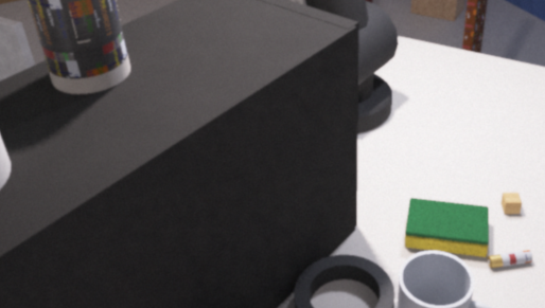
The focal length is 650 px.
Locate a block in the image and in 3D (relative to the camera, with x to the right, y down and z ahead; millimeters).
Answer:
(511, 203), at (297, 63, 792)

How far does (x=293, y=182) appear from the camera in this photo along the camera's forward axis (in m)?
0.651

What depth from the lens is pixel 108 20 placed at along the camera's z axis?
54.4 cm

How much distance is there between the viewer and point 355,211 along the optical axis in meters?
0.793

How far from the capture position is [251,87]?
55.7 cm

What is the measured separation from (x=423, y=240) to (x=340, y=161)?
14.7cm

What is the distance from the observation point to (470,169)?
877mm

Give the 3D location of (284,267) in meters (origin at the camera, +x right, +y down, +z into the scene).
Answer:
(0.014, 0.120, 0.701)

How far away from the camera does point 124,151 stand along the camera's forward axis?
497 mm

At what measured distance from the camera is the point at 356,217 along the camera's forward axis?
0.802 metres

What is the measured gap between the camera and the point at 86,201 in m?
0.456

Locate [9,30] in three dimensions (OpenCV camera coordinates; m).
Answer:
(-1.023, -0.487, 2.635)

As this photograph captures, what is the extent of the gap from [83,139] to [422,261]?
342 millimetres

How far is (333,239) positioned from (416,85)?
15.57 inches

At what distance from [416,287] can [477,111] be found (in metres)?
0.413
